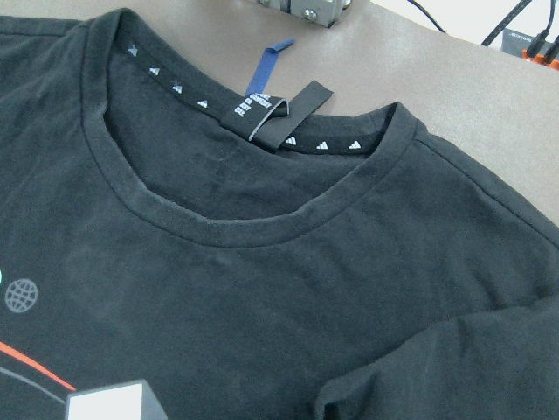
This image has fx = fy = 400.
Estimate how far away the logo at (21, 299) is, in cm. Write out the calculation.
Physical span ≈ 1.8 cm
Endpoints: (21, 279), (21, 312)
Span in the image = 312 - 279 = 33 px
Distance = focal length × physical span / span in the image = 400 × 1.8 / 33 = 21.8 cm
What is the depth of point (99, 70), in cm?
25.3
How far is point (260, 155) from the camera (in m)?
0.239
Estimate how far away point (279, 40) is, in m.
0.265
